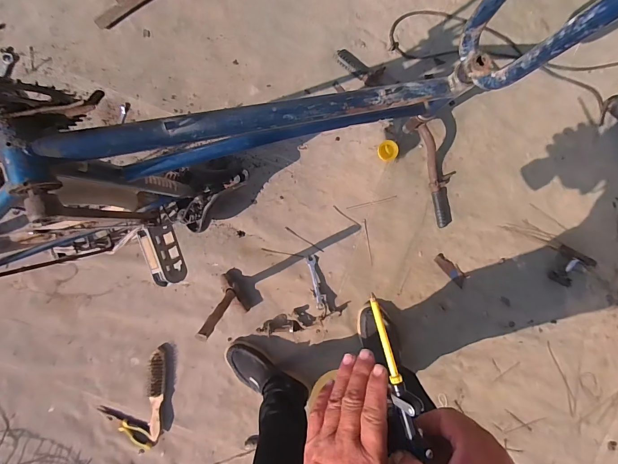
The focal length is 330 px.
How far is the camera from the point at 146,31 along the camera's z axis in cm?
87.5

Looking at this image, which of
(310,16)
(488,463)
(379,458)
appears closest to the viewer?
(488,463)

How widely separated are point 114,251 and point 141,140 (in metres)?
0.605

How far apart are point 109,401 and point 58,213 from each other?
33.66 inches

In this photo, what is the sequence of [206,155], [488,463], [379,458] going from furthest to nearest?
[206,155] > [379,458] > [488,463]

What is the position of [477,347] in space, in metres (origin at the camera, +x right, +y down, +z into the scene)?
(0.488, 0.332, 0.956)

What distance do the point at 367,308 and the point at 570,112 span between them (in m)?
0.782

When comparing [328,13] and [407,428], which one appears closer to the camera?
[407,428]

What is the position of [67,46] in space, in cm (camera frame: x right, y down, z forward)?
(-62.8, -48.3, 86.1)

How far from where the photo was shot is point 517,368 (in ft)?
3.115

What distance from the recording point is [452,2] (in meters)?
0.891

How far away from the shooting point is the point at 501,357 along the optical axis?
951 mm

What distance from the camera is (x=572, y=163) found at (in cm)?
92.6

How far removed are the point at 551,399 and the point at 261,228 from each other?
0.965m

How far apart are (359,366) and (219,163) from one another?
71.4 centimetres

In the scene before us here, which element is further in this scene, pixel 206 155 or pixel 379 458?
pixel 206 155

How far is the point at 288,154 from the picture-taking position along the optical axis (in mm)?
918

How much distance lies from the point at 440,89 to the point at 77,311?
1.032 metres

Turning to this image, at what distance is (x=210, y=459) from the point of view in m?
0.964

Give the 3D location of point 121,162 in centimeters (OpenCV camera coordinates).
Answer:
(-51.2, -18.9, 90.2)

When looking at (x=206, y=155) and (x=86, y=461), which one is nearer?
(x=206, y=155)

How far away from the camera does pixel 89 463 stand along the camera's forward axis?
94.8 centimetres

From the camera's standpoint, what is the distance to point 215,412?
0.956 m
